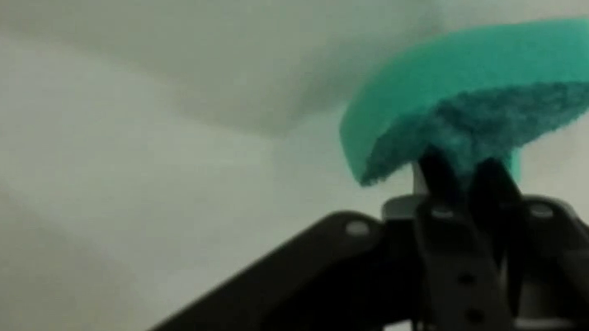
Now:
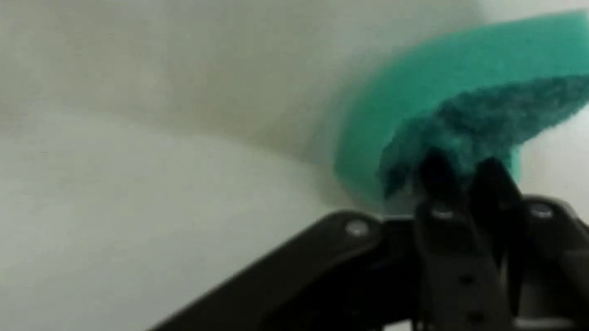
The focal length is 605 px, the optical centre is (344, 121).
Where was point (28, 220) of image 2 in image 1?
hidden
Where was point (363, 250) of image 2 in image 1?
on the gripper
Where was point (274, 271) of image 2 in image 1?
on the gripper
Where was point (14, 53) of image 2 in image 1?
out of view
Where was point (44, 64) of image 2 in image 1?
out of view
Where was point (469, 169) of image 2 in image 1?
on the gripper
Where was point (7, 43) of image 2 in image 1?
out of view
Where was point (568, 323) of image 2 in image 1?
on the gripper
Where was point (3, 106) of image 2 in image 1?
out of view
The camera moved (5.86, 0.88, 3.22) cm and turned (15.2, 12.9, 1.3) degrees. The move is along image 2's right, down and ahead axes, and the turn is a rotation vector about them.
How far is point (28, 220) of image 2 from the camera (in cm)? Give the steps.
In image 1: hidden, so can't triangulate
Depth ≈ 14.3 cm
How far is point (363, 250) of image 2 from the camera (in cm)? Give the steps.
In image 1: it moves with the camera, so can't triangulate
Depth ≈ 11.4 cm
